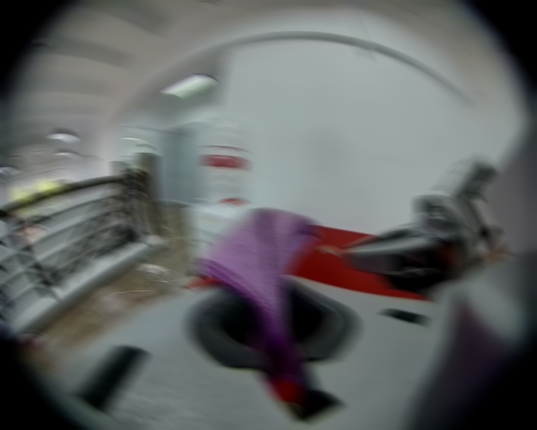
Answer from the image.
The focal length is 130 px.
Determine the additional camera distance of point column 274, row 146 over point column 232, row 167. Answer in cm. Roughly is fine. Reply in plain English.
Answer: Taking point column 232, row 167 as the reference, point column 274, row 146 is farther away by 17 cm.
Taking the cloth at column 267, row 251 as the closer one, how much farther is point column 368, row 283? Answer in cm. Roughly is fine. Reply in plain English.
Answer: In this image, point column 368, row 283 is behind the cloth at column 267, row 251 by roughly 24 cm.
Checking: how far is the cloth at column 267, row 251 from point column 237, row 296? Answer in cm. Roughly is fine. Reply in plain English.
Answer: The segment joining the cloth at column 267, row 251 and point column 237, row 296 has a length of 4 cm.
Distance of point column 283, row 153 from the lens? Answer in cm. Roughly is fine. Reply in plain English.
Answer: From the lens, point column 283, row 153 is about 74 cm away.
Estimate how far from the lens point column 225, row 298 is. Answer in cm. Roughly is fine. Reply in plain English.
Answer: Point column 225, row 298 is at a depth of 6 cm.
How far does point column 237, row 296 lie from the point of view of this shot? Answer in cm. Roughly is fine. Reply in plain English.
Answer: From the lens, point column 237, row 296 is about 7 cm away.
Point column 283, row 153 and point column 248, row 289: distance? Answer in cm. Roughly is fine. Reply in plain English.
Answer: Between point column 283, row 153 and point column 248, row 289, the distance is 80 cm.
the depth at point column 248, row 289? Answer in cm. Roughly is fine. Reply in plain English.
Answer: In camera coordinates, point column 248, row 289 has a depth of 7 cm.
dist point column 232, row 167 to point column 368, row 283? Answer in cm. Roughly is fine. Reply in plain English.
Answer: From point column 232, row 167 to point column 368, row 283 it is 74 cm.
